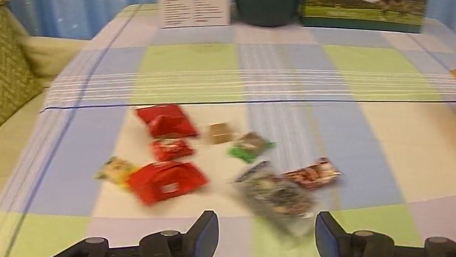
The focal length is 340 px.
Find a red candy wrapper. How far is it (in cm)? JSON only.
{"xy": [164, 119], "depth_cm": 34.0}
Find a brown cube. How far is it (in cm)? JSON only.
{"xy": [220, 133], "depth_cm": 36.0}
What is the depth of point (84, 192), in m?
0.292
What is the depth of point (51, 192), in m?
0.286
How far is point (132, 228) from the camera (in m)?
0.268
